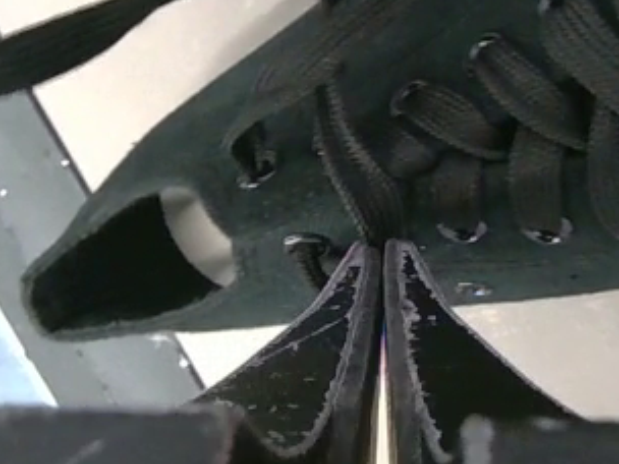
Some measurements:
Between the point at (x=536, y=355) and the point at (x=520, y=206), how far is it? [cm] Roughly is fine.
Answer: My estimate is 9 cm.
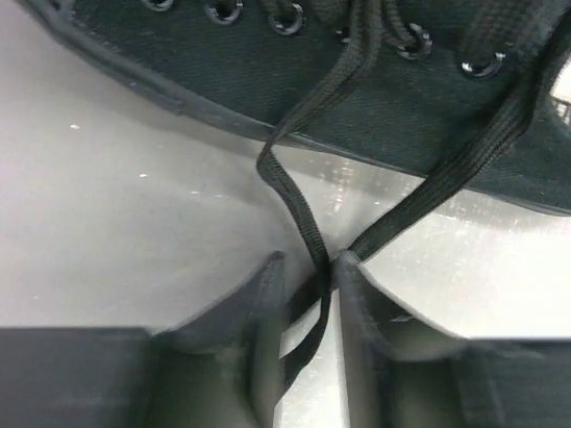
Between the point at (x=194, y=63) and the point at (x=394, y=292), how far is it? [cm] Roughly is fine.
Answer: My estimate is 11 cm.
